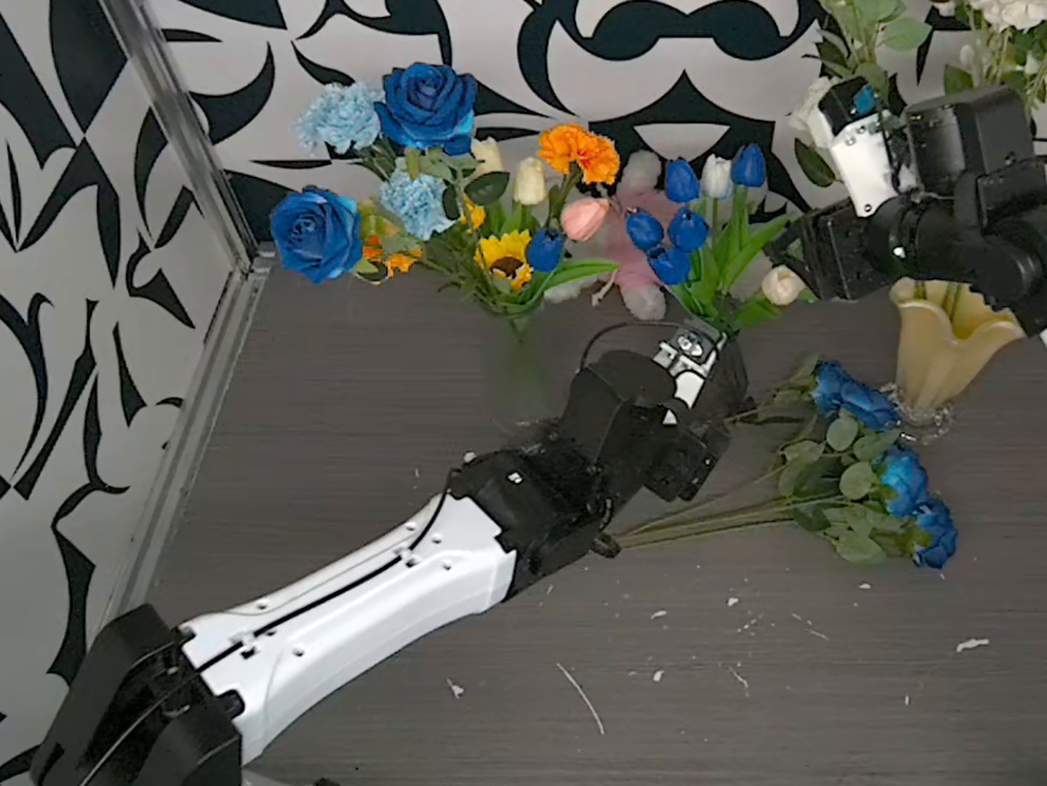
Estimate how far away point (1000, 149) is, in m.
0.538
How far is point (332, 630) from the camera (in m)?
0.473
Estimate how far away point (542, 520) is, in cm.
57.4
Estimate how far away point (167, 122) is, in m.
1.081
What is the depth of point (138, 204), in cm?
103.6
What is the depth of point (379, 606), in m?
0.496
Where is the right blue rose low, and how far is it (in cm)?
(937, 544), 91.1 cm
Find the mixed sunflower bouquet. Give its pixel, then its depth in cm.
(400, 171), 66.8 cm
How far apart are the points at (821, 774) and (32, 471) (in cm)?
77.6
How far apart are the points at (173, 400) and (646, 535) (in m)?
0.603
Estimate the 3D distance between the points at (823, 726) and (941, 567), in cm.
20.0
